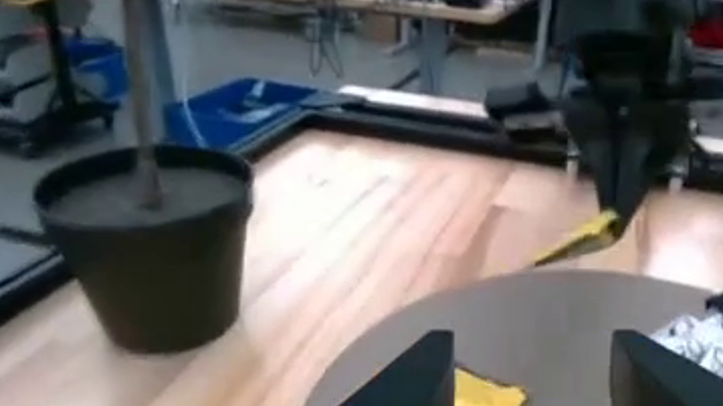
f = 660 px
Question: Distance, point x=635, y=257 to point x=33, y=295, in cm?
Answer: 44.6

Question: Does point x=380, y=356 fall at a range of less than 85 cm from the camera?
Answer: yep

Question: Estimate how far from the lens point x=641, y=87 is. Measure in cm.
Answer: 36.7

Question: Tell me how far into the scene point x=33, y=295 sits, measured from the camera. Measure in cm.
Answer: 47.6

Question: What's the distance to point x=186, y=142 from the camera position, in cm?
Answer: 279.3

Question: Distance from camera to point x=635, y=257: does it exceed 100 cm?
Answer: nope

